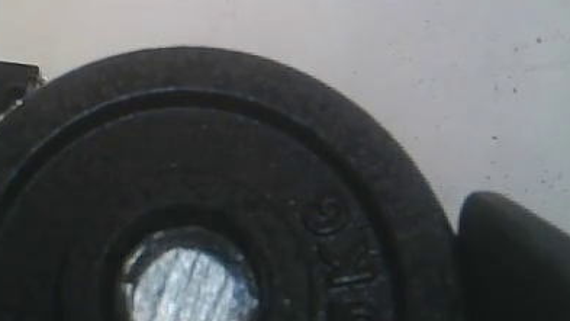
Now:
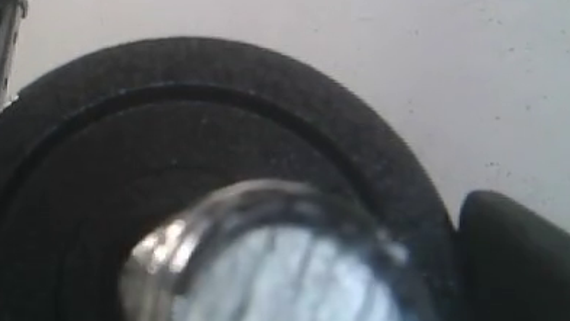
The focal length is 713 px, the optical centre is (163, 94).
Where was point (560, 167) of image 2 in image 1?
[463, 173]
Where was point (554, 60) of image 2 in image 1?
[451, 87]
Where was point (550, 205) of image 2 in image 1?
[460, 204]
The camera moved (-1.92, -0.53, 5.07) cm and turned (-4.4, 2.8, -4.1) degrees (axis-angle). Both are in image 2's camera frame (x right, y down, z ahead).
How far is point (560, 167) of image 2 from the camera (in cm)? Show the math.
In image 1: (463, 173)
Lens distortion: small
With the camera's turn undone = (463, 173) rotated by (4.4, -2.8, 4.1) degrees = (417, 136)
Parallax in x = 417 - 560 = -143 px
Pixels from centre = 417 - 163 = 254 px
Depth = (focal length * move right - pixels from centre * move ahead) / parallax = (713 * (-1.92) - 254 * 5.07) / (-143) = (-1368.96 - 1287.78) / (-143) = -2656.74 / (-143) = 18.6 cm
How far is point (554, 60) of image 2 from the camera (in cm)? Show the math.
In image 1: (451, 87)
Lens distortion: small
With the camera's turn undone = (451, 87) rotated by (4.4, -2.8, 4.1) degrees = (414, 52)
Parallax in x = 414 - 554 = -140 px
Pixels from centre = 414 - 163 = 251 px
Depth = (focal length * move right - pixels from centre * move ahead) / parallax = (713 * (-1.92) - 251 * 5.07) / (-140) = (-1368.96 - 1272.57) / (-140) = -2641.53 / (-140) = 18.9 cm
